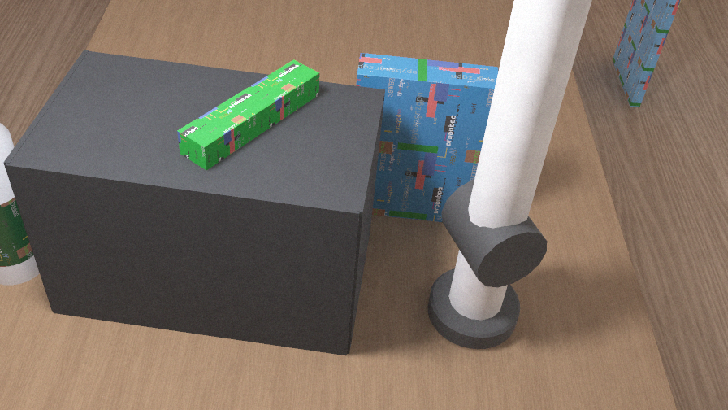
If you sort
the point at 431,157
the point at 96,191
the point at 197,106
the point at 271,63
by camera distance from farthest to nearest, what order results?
the point at 271,63 > the point at 431,157 > the point at 197,106 > the point at 96,191

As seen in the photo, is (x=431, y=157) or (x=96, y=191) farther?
(x=431, y=157)

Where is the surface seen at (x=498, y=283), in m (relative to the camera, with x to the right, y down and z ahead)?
(0.176, 0.103, 1.027)

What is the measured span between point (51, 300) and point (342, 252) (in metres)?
0.44

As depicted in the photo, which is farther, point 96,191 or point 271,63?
point 271,63

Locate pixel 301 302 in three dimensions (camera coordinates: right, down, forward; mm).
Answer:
(-81, 127, 1022)

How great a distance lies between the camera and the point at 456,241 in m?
1.04

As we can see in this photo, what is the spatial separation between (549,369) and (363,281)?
29.9 centimetres

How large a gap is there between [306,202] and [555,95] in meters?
0.30

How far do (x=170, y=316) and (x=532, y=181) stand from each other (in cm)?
52.1

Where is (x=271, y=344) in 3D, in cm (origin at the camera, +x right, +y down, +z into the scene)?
(-12.9, 19.4, 109.4)

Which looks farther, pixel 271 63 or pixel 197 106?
pixel 271 63

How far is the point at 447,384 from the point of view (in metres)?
1.07

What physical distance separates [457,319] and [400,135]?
0.936ft

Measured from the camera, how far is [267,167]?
0.95 meters

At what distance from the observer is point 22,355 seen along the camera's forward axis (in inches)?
41.52

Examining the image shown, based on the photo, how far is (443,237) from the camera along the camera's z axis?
126.9cm

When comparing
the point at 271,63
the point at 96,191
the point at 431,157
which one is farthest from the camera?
the point at 271,63

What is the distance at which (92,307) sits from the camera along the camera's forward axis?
1088mm

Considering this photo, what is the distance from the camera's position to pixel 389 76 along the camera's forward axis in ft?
3.64

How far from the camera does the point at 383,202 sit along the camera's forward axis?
4.178ft

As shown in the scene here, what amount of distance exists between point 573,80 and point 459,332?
752mm

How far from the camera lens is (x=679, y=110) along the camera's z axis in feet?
8.63
